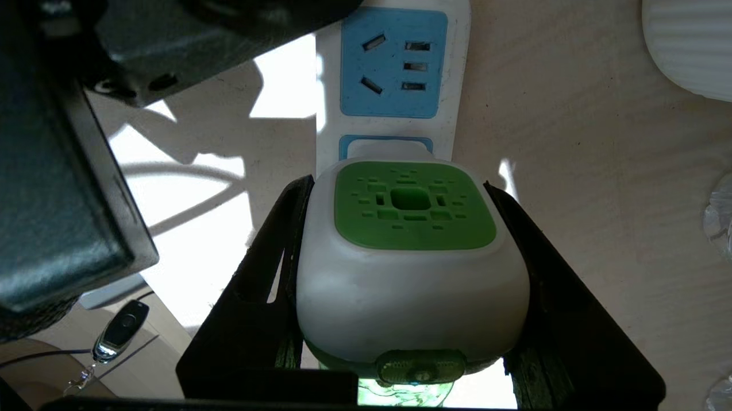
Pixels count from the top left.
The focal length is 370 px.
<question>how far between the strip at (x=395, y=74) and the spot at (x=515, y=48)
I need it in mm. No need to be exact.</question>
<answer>51 millimetres.</answer>
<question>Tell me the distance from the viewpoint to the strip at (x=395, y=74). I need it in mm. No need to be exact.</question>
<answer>153 millimetres.</answer>
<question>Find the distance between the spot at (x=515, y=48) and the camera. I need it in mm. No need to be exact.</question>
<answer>154 millimetres.</answer>
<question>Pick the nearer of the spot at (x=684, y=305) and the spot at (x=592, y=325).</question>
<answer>The spot at (x=592, y=325).</answer>
